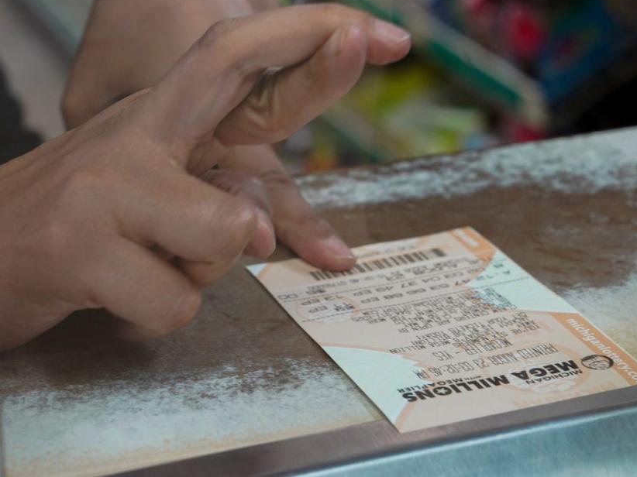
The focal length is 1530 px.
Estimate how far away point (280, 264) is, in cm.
53.1
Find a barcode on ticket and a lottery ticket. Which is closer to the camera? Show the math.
Barcode on ticket: at (383, 264), depth ≈ 52.4 cm
Lottery ticket: at (449, 330), depth ≈ 47.3 cm
Compare the depths: 47.3 < 52.4
Answer: lottery ticket
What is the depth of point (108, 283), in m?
0.435
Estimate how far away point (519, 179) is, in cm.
60.4
